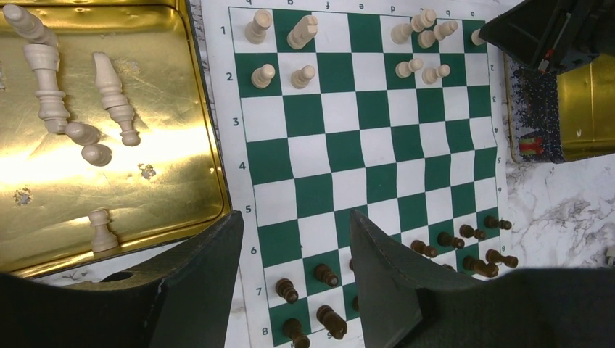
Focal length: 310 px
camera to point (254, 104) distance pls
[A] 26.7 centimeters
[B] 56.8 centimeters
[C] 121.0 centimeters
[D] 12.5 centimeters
A

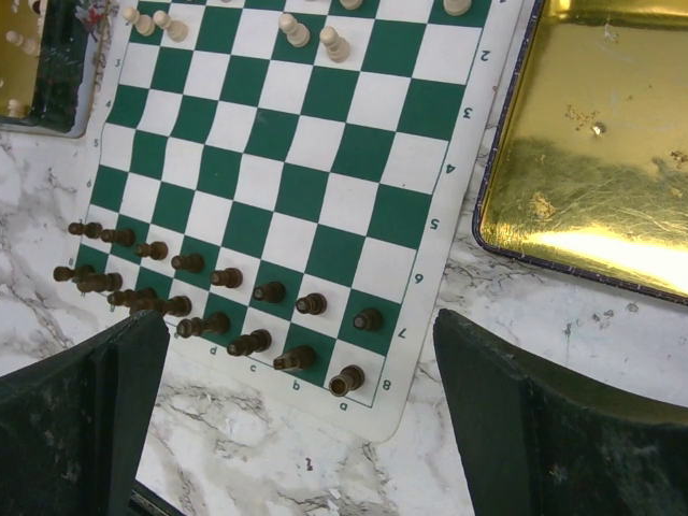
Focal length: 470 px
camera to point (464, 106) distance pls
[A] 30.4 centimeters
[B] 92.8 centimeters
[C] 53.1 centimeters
A

